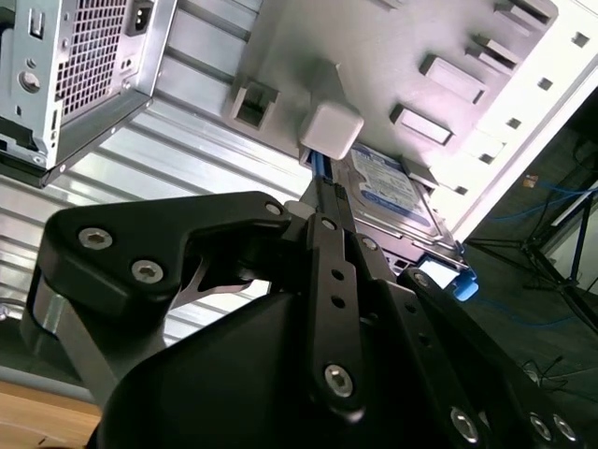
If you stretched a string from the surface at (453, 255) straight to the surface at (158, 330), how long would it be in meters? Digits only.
0.216
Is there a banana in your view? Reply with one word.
No
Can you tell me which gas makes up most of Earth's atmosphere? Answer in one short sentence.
Nitrogen makes up most of Earth's atmosphere.
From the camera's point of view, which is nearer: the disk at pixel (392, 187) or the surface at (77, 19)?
surface at (77, 19)
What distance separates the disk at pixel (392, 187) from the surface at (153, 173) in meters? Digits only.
0.243
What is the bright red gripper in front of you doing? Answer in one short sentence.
The gripper is black, not bright red, and its tips are at a hard drive.
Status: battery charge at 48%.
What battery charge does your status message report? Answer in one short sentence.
The battery charge is 48%.
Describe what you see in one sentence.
A black mechanical gripper reaches toward a hard drive by a light grey panel with slots, with a metal case with a mesh grille on a ridged metallic surface nearby.
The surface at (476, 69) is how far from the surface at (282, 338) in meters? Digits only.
0.325
